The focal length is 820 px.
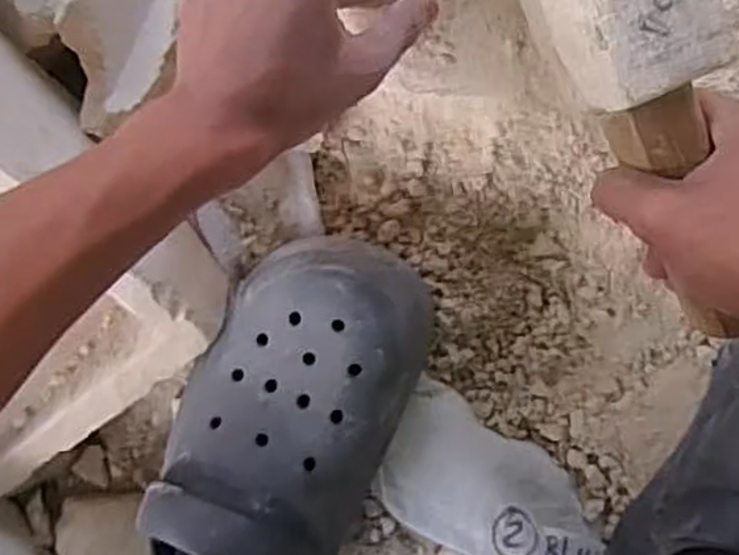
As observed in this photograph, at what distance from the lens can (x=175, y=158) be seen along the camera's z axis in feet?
1.019

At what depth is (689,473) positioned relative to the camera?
0.443 m

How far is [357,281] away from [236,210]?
0.354 ft

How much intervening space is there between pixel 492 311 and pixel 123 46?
0.254m

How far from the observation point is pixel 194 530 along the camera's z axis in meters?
0.418

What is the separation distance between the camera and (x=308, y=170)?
474mm

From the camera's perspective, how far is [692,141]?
0.337 metres

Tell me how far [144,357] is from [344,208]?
14.0 centimetres

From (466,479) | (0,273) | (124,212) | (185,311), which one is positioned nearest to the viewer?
(0,273)

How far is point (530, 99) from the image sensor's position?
0.428 meters

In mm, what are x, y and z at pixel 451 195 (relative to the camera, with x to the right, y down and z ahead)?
(48, -49, 473)

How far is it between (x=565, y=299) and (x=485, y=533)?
0.146 meters

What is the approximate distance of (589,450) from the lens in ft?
1.691

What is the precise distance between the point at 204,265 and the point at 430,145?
5.74 inches

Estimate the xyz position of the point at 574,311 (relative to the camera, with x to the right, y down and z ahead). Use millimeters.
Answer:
(123, 19, 487)

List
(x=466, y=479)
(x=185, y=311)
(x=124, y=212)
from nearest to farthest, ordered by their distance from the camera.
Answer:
1. (x=124, y=212)
2. (x=185, y=311)
3. (x=466, y=479)

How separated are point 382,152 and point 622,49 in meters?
0.195

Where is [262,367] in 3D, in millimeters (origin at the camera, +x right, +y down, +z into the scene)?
(-56, 46, 444)

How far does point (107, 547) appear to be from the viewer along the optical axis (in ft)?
1.752

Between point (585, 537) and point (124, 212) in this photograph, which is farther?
point (585, 537)

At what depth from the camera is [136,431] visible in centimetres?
52.5
